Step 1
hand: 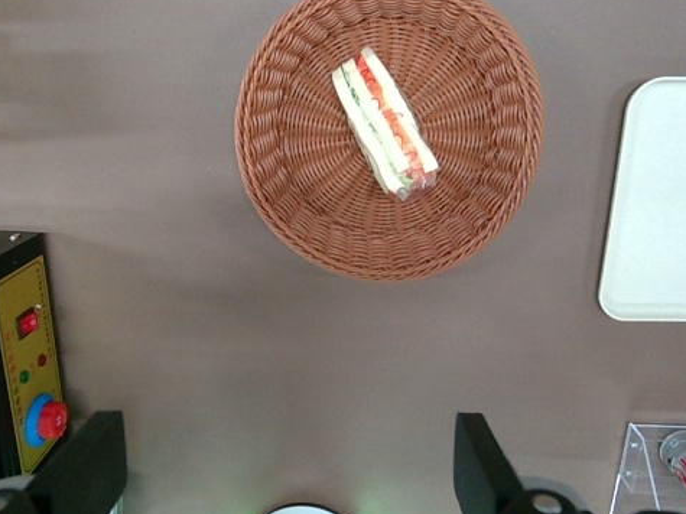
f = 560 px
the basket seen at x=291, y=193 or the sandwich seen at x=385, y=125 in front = the sandwich
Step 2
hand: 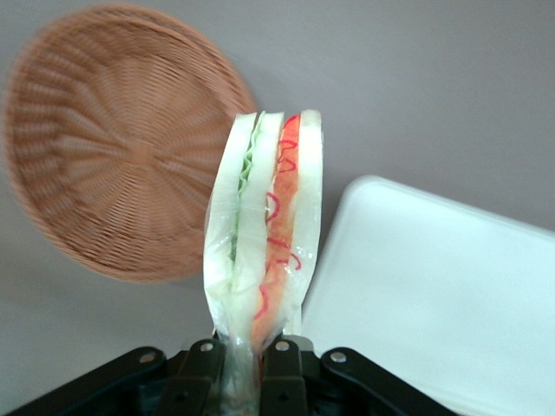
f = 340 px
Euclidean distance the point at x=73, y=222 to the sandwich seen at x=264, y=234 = 366 mm
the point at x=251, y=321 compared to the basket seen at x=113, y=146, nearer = the point at x=251, y=321
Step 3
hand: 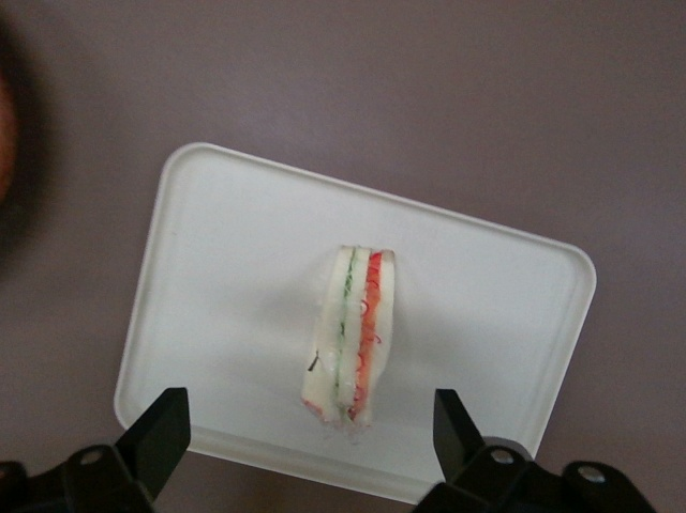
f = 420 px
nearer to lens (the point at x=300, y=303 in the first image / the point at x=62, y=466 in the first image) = the point at x=62, y=466 in the first image
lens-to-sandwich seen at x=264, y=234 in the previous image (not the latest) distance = 139 mm
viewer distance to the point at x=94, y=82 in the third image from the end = 575 mm
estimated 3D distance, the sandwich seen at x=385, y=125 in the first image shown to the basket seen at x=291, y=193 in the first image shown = 148 mm
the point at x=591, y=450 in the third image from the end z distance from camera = 705 mm
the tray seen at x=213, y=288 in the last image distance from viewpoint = 359 mm
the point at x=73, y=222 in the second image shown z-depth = 409 mm
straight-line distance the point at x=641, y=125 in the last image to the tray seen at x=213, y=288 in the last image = 391 mm
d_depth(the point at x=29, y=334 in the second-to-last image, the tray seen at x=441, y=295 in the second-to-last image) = 66 mm
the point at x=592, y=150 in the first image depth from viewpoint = 584 mm
